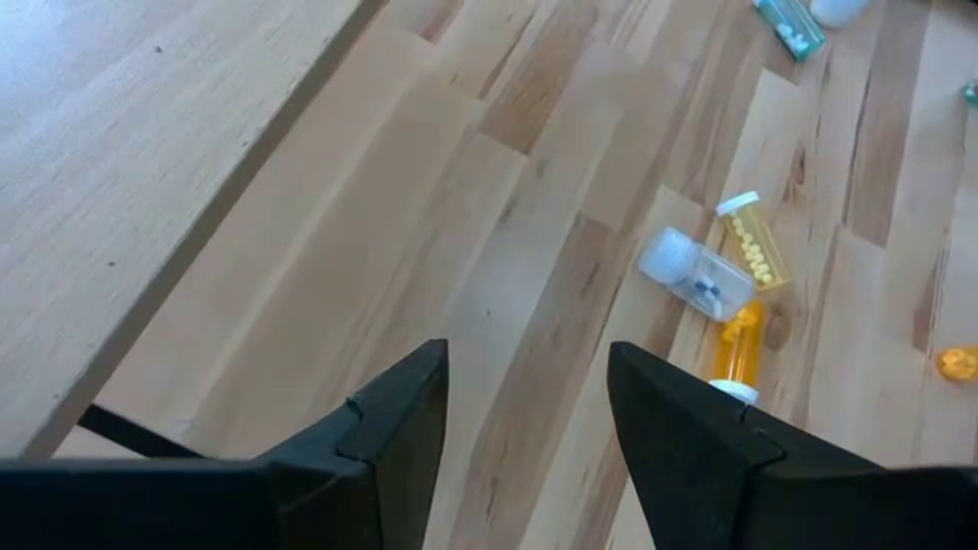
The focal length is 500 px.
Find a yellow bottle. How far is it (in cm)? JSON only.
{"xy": [751, 242], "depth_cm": 32.9}
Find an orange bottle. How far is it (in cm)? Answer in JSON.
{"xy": [735, 350], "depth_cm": 30.2}
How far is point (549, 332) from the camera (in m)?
0.296
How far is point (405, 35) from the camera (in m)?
0.331
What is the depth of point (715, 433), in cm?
6.6
